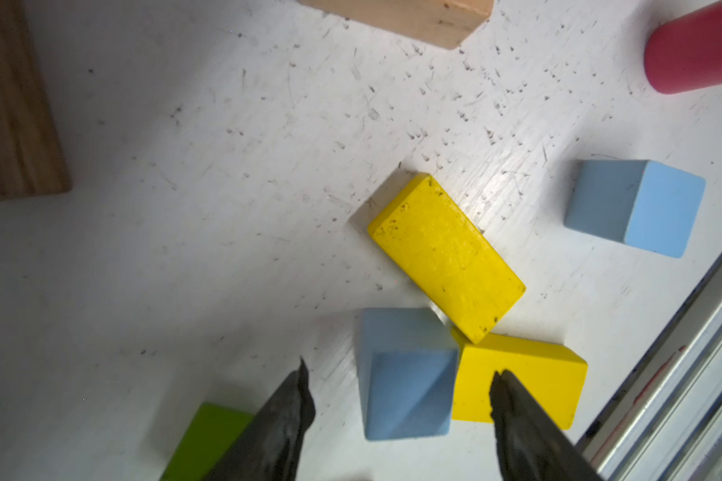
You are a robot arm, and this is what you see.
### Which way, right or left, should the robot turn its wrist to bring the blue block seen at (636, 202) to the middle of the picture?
Right

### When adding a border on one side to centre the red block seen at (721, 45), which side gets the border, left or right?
Right

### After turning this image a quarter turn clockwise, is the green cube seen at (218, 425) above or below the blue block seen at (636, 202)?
Above

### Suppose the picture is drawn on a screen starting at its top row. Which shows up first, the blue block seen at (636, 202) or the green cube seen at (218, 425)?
The blue block

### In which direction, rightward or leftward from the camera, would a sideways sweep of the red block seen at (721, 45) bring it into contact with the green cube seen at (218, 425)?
Leftward

